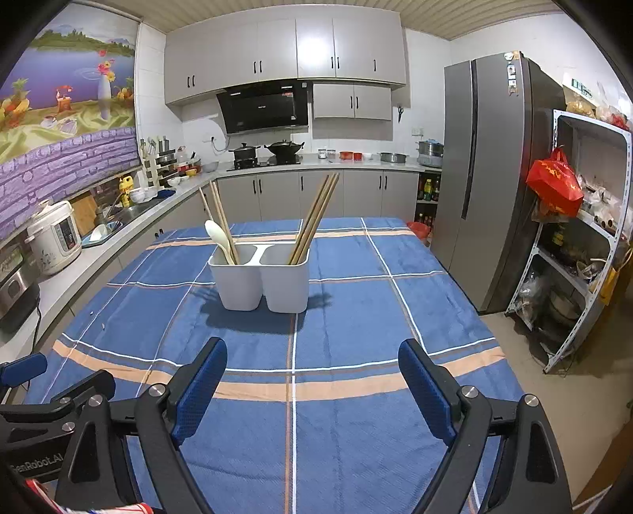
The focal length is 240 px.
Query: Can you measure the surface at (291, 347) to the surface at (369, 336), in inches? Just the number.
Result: 4.5
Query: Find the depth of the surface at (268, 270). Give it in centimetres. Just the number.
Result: 34.2
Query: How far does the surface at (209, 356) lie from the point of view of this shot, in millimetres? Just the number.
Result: 95
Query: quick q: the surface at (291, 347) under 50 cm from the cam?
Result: Yes.
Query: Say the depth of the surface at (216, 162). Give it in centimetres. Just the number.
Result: 226.6
